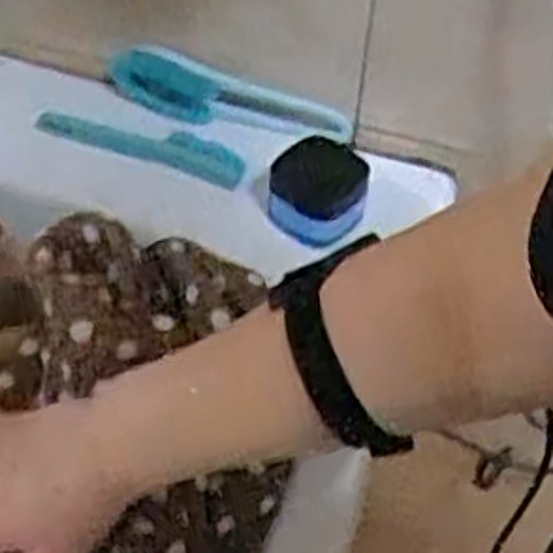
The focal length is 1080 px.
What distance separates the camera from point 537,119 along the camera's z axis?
2.605 feet

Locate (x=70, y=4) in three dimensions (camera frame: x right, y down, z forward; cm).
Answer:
(-16.3, -21.6, 84.1)

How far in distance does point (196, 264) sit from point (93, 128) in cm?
22.0

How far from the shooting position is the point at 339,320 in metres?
0.489

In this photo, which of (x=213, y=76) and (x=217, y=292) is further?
(x=213, y=76)

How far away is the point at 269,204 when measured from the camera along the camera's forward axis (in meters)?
0.793

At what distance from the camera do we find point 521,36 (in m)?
0.756

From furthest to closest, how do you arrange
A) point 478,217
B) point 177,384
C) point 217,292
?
1. point 217,292
2. point 177,384
3. point 478,217

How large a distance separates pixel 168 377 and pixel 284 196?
0.250m

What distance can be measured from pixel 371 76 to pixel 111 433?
0.373 m

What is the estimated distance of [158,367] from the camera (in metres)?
0.558

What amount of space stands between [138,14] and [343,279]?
0.409 meters

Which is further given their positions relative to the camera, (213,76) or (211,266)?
(213,76)

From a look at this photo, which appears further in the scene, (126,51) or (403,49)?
(126,51)

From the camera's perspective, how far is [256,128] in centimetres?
85.1

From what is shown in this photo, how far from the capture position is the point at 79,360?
59.1 centimetres

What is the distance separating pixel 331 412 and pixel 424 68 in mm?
357

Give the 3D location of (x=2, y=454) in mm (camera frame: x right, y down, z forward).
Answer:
(-146, 94, 572)

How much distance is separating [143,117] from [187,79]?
48 mm

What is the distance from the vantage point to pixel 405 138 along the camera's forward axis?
0.830m

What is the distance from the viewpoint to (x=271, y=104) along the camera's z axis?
2.840 feet

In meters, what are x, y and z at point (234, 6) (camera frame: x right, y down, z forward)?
(-0.033, -0.210, 0.828)

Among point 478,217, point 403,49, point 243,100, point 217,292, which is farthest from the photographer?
point 243,100
